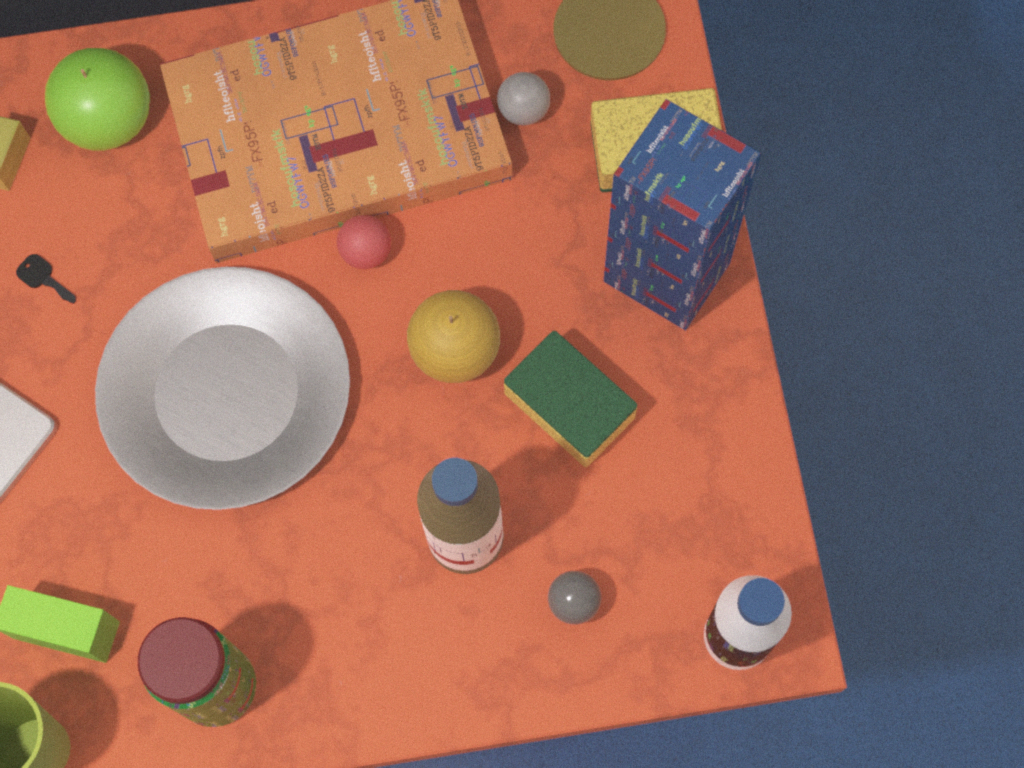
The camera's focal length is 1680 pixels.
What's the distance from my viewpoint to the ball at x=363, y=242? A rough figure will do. 1.3 m
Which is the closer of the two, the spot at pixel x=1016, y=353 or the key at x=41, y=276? the key at x=41, y=276
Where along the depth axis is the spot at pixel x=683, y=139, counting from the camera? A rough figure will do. 1.2 m
